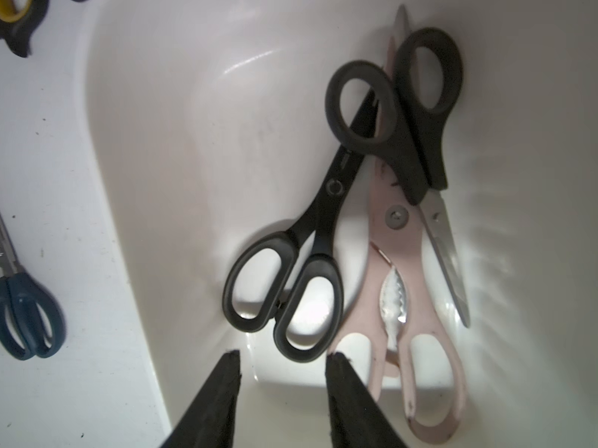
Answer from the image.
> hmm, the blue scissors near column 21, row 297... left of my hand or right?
Left
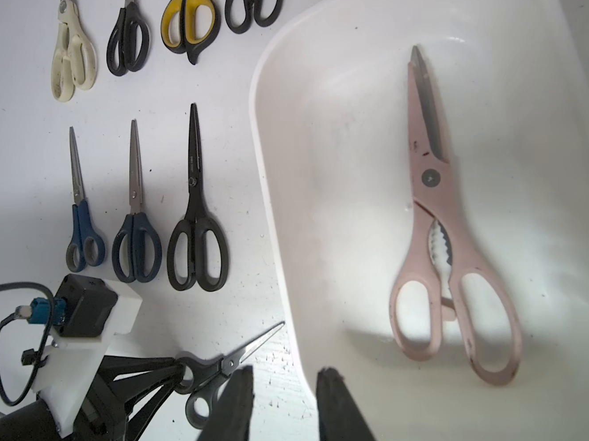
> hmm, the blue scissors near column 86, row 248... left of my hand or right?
Left
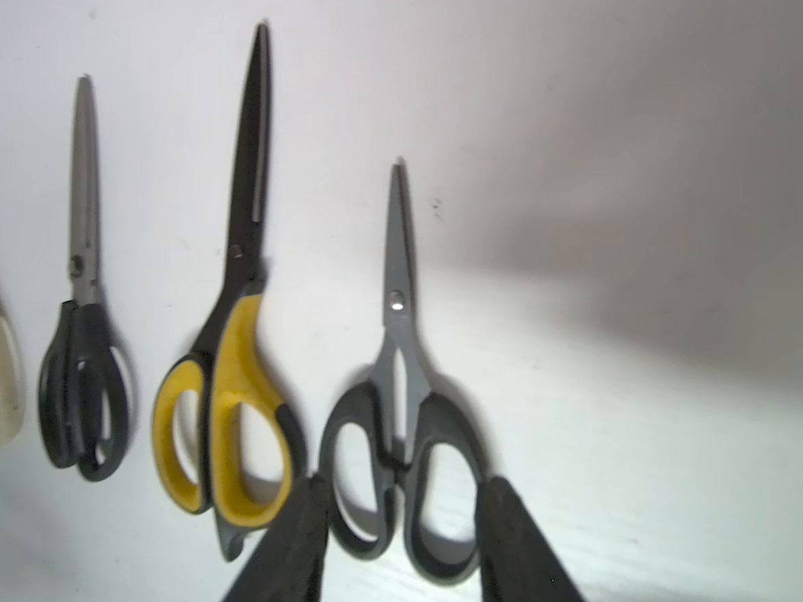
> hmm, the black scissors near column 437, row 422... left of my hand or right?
Right
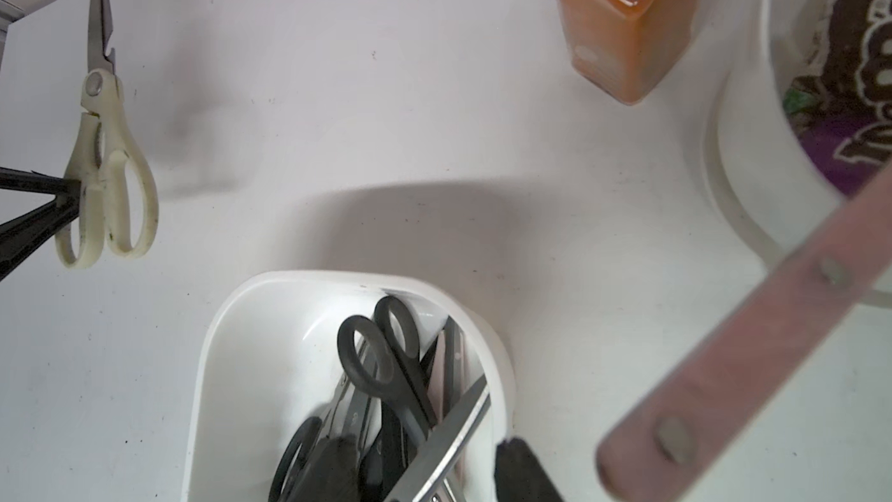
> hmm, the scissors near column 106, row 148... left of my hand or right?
Left
